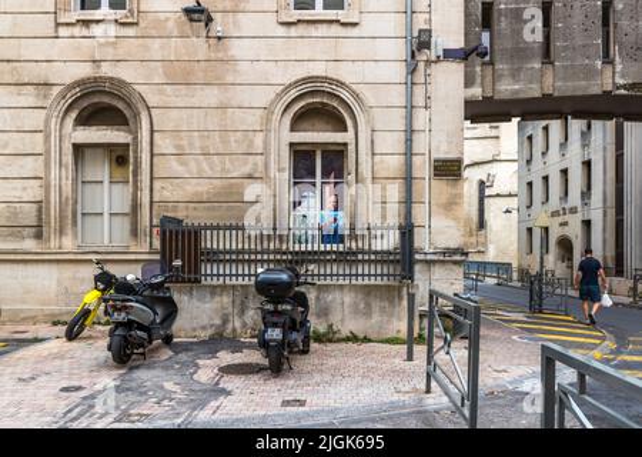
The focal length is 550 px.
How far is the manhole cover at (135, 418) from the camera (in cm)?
518.0
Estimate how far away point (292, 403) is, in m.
5.68
